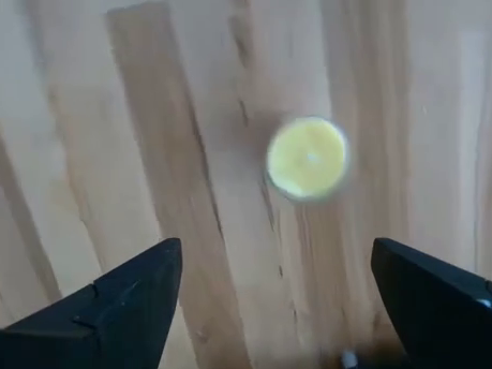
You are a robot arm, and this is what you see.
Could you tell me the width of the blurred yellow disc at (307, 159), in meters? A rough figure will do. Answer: About 0.05m.
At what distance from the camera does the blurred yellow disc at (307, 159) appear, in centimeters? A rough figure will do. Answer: About 20cm.
